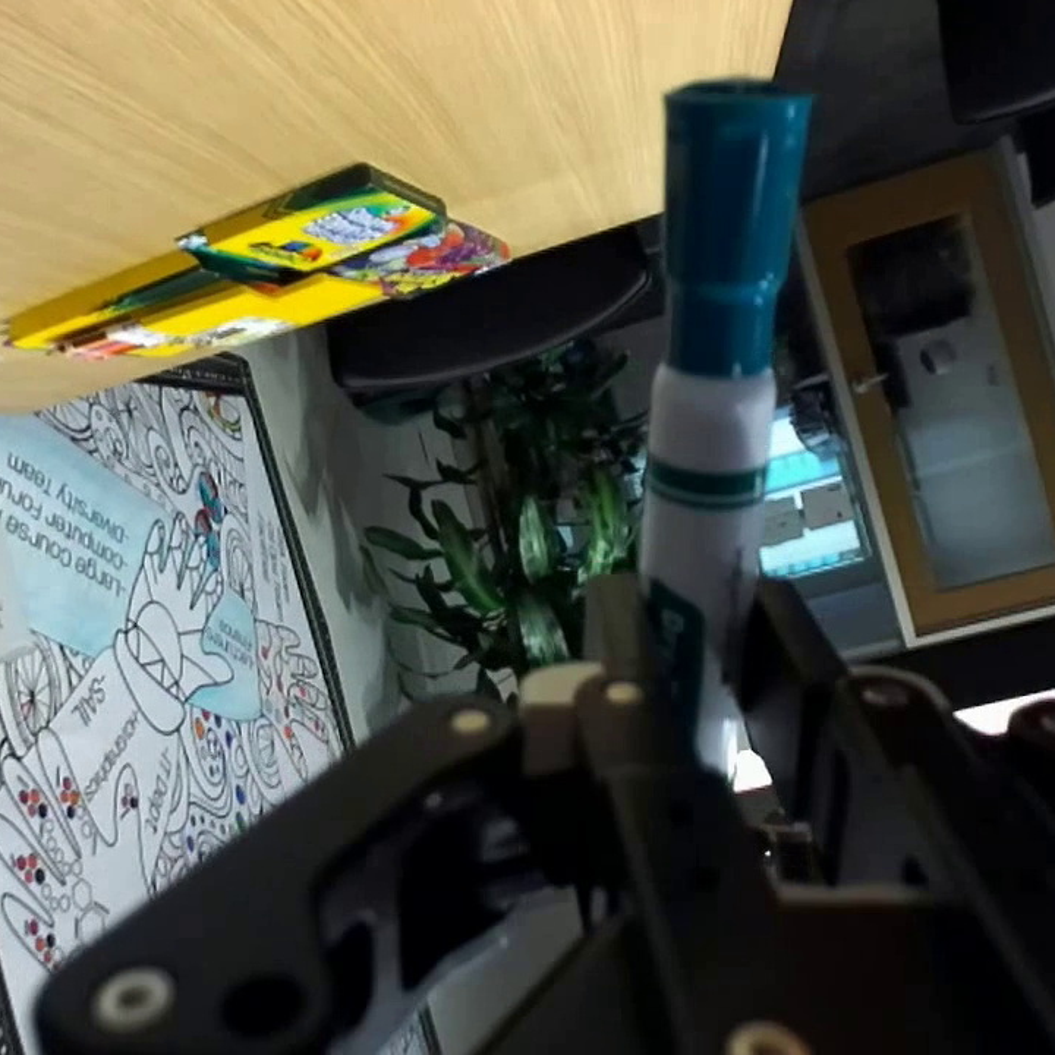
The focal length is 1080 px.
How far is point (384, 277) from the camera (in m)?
1.070
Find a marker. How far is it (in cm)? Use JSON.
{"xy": [734, 119], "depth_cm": 11.7}
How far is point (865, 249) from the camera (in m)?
4.793
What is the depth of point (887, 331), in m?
4.767
